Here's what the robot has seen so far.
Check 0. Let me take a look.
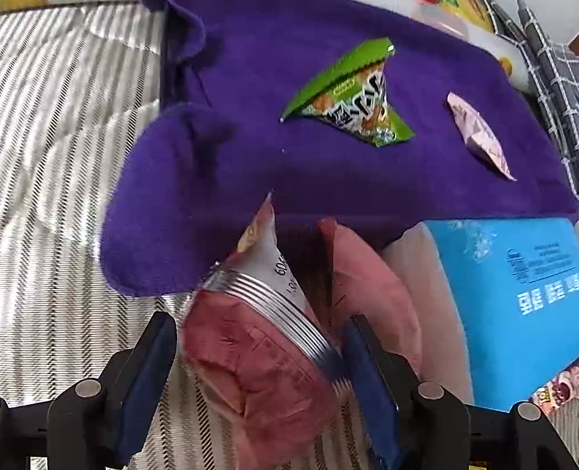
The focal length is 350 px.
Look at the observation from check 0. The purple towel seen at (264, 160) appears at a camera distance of 18 cm.
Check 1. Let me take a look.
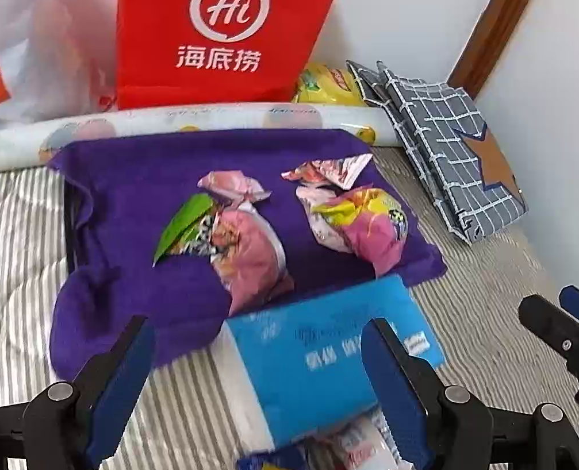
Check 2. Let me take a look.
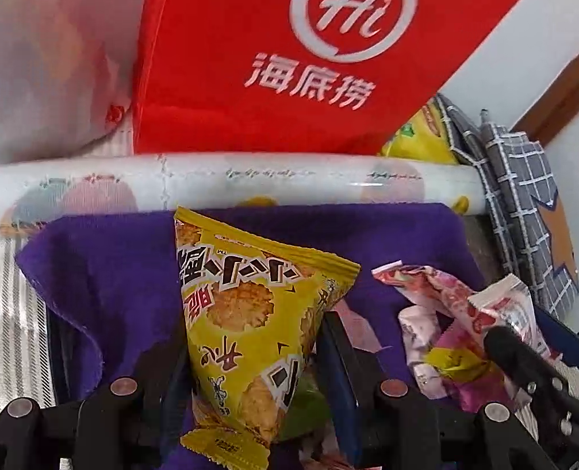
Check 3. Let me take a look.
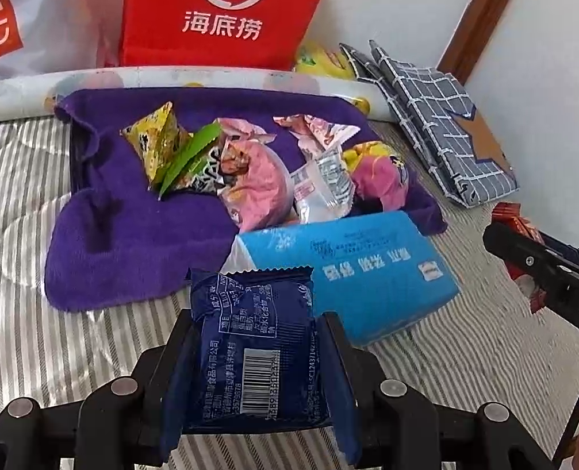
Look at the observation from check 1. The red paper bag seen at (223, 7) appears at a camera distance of 31 cm.
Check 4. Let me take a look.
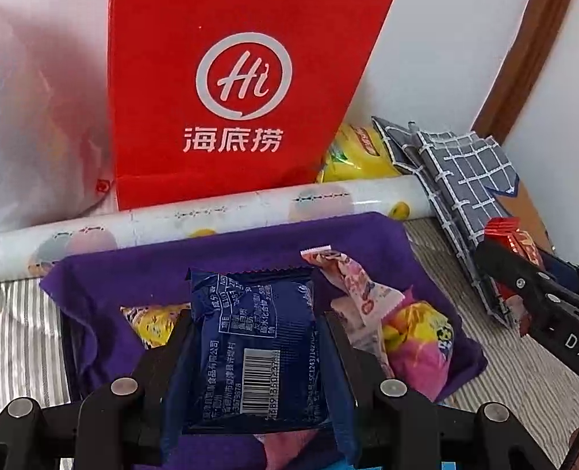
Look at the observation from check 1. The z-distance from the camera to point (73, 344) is 19 cm.
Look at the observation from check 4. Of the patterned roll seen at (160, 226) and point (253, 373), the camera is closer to point (253, 373).
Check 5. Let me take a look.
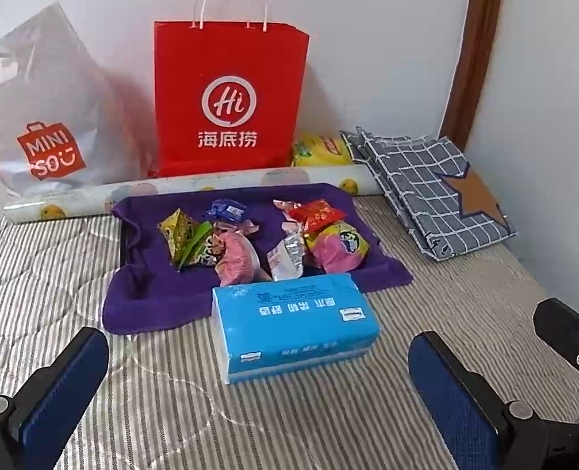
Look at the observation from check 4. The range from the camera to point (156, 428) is 6 cm.
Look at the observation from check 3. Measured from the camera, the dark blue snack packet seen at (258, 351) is 10 cm away.
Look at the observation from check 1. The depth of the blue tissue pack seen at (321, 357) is 22 cm.
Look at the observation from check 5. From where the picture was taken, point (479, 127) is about 75 cm away.
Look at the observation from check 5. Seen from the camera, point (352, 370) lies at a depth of 36 cm.
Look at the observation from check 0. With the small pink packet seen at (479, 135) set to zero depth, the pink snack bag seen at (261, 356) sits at -15 cm.
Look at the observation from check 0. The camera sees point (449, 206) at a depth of 22 cm.
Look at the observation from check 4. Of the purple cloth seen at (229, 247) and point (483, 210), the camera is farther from point (483, 210).
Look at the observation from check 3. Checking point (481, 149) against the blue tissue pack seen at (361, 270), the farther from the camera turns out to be point (481, 149).
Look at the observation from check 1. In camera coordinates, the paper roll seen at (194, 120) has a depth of 35 cm.
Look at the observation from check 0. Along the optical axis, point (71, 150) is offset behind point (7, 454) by 11 cm.
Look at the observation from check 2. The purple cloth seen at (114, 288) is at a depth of 18 cm.
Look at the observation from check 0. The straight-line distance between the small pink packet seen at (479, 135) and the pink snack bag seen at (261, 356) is 24 cm.
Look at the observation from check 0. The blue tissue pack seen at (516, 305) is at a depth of 13 cm.
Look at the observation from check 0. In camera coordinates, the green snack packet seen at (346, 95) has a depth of 18 cm.
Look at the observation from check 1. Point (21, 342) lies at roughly 20 cm from the camera.
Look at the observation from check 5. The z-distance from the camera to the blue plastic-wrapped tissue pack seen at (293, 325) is 33 cm.
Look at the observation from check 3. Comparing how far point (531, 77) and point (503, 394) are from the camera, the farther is point (531, 77).
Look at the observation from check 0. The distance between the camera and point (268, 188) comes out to 18 cm.
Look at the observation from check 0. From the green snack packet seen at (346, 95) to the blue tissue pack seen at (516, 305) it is 14 cm.
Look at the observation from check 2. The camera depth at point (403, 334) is 25 cm.
